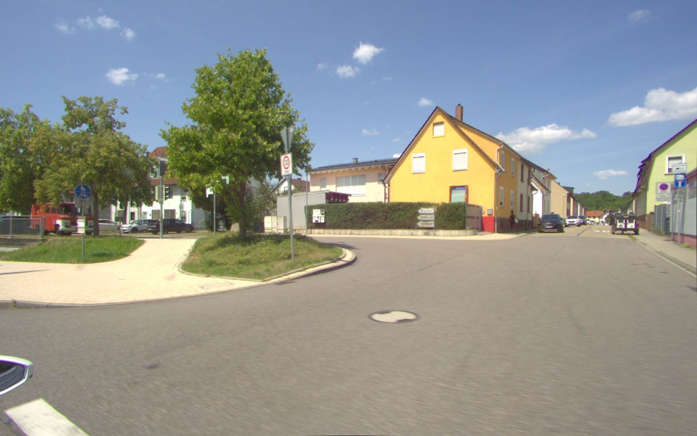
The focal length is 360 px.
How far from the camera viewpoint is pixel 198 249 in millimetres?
14209

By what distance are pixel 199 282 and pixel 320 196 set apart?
22.3 meters

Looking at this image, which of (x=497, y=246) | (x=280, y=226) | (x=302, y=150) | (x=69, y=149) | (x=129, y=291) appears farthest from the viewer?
(x=280, y=226)

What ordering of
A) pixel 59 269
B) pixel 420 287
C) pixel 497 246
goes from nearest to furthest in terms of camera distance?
1. pixel 420 287
2. pixel 59 269
3. pixel 497 246

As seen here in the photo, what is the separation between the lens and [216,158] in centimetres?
1516

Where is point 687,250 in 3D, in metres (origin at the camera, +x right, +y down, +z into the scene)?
(14.44, 1.05, 15.18)

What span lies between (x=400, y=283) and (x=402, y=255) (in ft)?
19.3

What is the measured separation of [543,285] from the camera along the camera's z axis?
761cm

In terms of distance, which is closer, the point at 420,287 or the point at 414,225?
the point at 420,287

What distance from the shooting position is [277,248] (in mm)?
12382

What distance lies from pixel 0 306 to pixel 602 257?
1716 cm

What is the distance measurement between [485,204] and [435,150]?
590 centimetres

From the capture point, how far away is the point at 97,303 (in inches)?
296

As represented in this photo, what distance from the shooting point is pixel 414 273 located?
9.58 meters

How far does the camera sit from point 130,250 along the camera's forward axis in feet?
53.3

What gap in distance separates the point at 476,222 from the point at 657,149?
915 inches

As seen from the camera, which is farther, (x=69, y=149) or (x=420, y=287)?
(x=69, y=149)

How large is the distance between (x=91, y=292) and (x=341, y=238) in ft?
55.7

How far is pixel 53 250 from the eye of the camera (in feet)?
55.0

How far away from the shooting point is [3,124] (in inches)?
1043

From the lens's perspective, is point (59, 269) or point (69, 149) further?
point (69, 149)

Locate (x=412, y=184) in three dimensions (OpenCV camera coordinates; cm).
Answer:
(541, -326, 3020)

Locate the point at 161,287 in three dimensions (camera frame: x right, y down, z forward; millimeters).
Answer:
(-4571, 1476, 8701)
